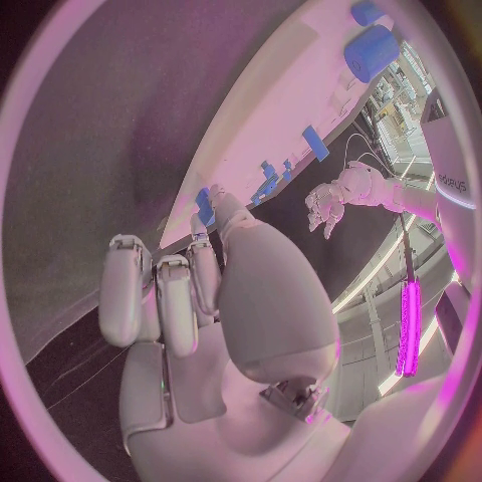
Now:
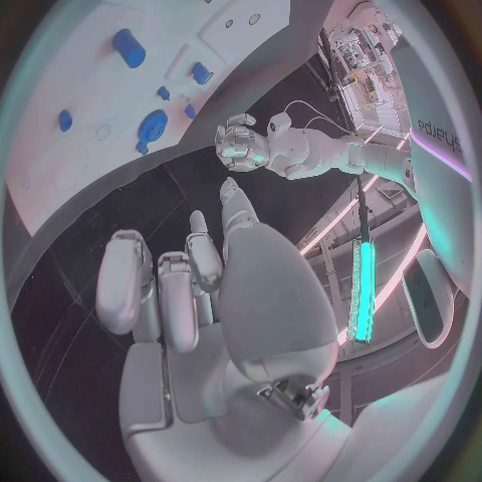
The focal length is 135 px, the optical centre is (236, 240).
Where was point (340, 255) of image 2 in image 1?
[384, 302]
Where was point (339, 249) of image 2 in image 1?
[383, 296]
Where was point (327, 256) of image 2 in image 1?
[371, 304]
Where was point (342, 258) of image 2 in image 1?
[386, 305]
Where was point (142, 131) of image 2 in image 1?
[264, 187]
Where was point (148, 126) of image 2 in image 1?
[269, 184]
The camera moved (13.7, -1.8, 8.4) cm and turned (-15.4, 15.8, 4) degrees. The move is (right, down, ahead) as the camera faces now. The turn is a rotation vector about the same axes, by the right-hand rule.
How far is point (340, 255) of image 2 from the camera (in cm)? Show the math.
In image 1: (384, 302)
Lens distortion: too large to triangulate
Estimated depth ≈ 246.4 cm
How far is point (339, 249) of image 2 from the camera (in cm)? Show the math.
In image 1: (383, 296)
Lens distortion: too large to triangulate
Estimated depth ≈ 251.4 cm
